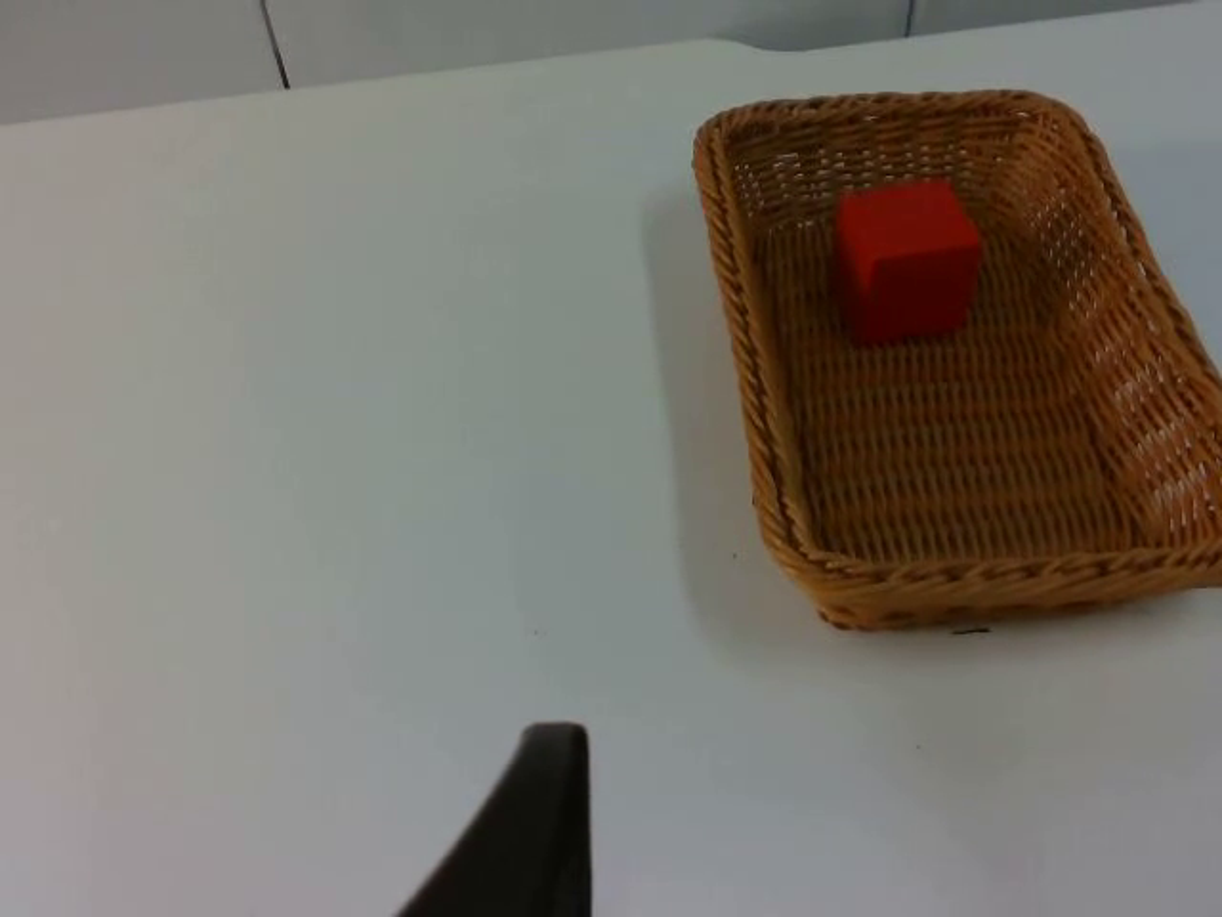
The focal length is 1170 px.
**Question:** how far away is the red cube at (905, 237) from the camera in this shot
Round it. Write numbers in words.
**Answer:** Fifty centimetres.

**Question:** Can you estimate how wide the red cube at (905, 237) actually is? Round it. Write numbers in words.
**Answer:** Six centimetres.

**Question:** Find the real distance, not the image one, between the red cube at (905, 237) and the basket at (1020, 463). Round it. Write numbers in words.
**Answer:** Eleven centimetres.

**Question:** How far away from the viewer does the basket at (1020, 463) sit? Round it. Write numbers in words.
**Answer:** Forty-nine centimetres.

